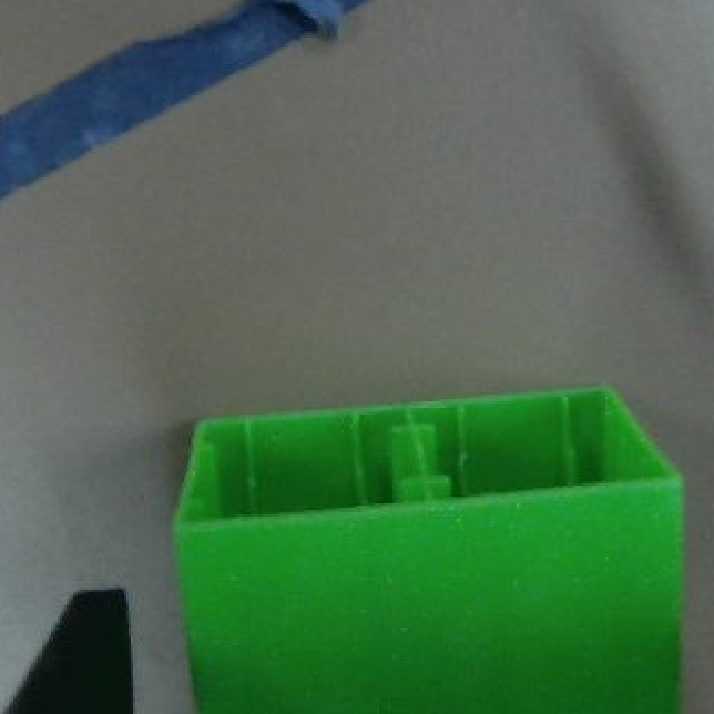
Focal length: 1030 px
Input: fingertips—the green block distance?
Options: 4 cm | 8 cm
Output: 4 cm
